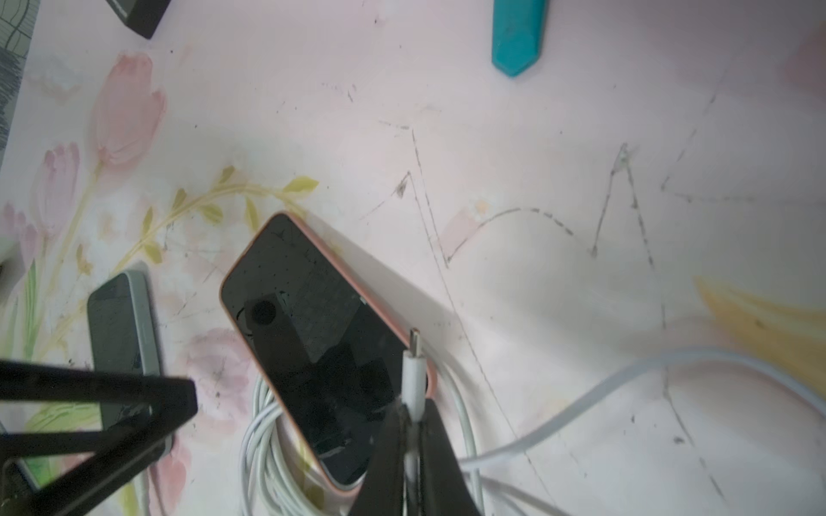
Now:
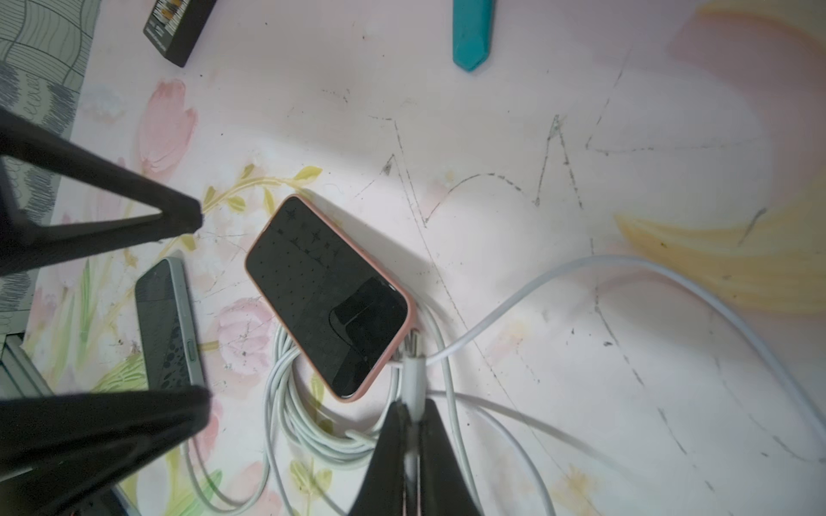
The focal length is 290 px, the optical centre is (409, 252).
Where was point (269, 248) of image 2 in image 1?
[251, 274]
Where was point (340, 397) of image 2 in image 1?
[335, 482]
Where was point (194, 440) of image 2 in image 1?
[156, 487]
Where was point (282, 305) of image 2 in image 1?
[265, 353]
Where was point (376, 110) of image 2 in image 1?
[389, 115]
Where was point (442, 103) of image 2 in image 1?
[475, 114]
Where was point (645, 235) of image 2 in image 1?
[735, 310]
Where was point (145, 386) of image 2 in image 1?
[97, 419]
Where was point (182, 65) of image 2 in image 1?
[148, 36]
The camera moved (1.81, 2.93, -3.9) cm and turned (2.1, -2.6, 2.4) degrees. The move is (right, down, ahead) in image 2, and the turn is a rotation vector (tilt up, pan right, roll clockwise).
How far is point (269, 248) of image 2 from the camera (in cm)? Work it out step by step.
Match in image 1: (251, 274)
Lens distortion: small
With the camera's turn undone = (251, 274) rotated by (-2.1, 2.6, -2.4) degrees = (268, 290)
Shift in y = 290 - 248 = 42 px
Pixels from centre = 290 - 252 = 38 px
Depth = (focal length × move down - pixels from centre × move ahead) / shift = (290 × 2.93 - 38 × (-3.9)) / 42 = (849.7 - (-148.2)) / 42 = 997.9 / 42 = 23.8 cm
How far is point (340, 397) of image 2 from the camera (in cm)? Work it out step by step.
Match in image 1: (335, 482)
Lens distortion: small, but non-square pixels can throw off triangulation
Estimated depth ≈ 17.4 cm
